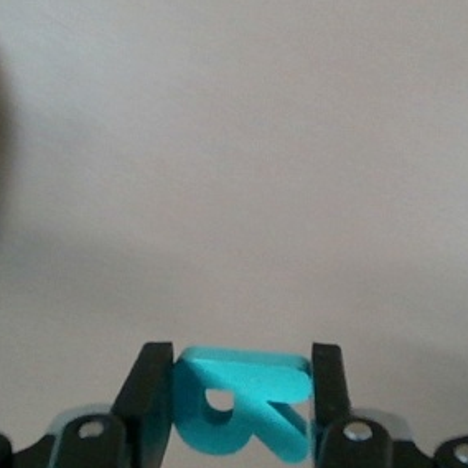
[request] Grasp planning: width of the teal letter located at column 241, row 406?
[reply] 28 millimetres
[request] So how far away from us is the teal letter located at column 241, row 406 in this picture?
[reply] 143 millimetres
